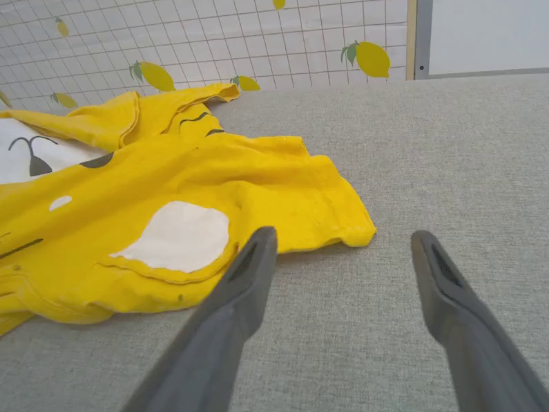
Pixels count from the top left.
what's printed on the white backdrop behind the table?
lemons over a grid of lines

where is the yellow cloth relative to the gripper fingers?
The yellow cloth is mostly to the left of the gripper fingers, with one edge just beyond the left finger.

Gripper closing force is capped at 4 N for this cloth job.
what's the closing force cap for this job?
4 N

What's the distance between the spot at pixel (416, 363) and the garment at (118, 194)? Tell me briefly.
I'd say 21.3 cm.

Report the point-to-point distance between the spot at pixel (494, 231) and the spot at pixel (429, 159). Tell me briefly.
They're about 7.6 cm apart.

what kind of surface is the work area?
plain grey, fabric-like surface

